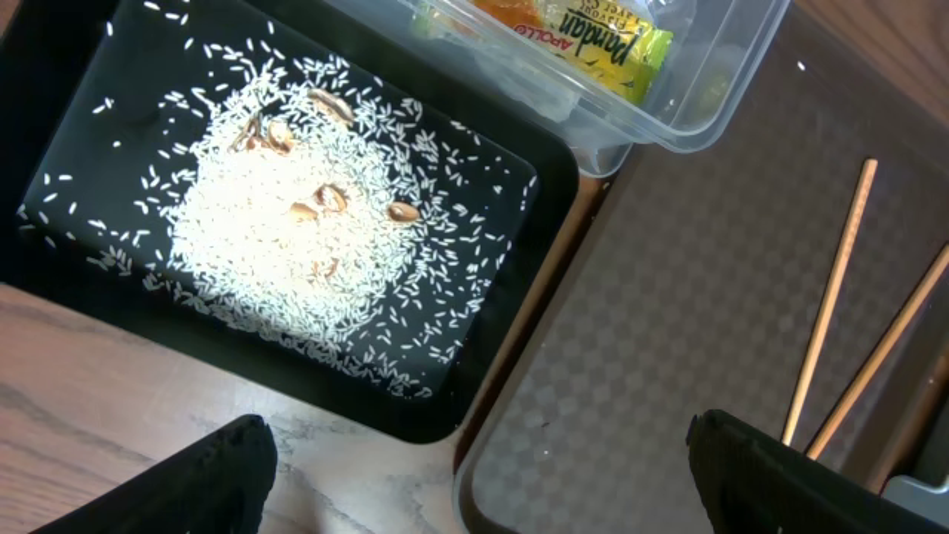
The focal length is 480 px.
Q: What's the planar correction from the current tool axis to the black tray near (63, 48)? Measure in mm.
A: left: 207 millimeters; up: 66 millimeters
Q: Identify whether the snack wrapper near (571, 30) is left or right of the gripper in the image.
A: right
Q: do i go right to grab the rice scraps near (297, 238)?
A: no
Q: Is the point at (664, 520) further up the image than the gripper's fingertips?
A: no
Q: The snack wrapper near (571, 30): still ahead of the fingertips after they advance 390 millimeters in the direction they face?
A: no
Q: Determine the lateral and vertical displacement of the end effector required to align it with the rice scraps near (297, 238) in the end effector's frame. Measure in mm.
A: left: 104 millimeters; down: 35 millimeters
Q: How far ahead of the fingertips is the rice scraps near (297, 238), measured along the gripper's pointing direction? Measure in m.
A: about 0.187 meters
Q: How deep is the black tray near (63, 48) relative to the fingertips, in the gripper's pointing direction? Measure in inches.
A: about 7.5 inches
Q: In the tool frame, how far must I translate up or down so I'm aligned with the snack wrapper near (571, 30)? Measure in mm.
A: up: 74 millimeters
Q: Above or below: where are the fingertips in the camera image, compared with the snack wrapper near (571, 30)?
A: below
